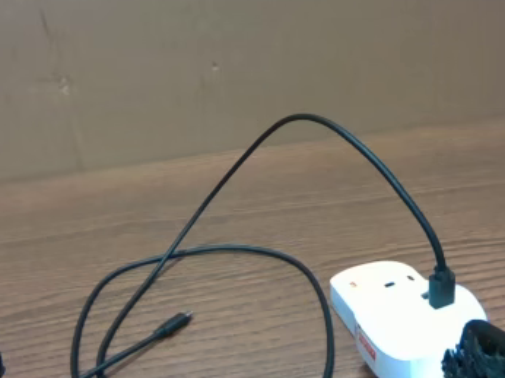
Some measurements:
The separation between the fingertips and the connector at (442, 278) measures 0.201 m.
